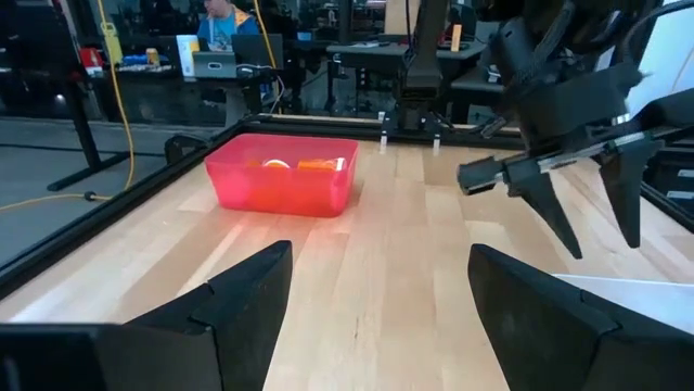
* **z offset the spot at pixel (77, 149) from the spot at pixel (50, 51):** 978 millimetres
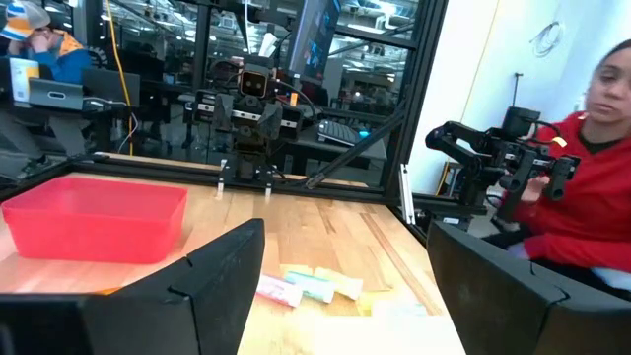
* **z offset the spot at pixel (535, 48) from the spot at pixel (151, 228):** 2009 millimetres
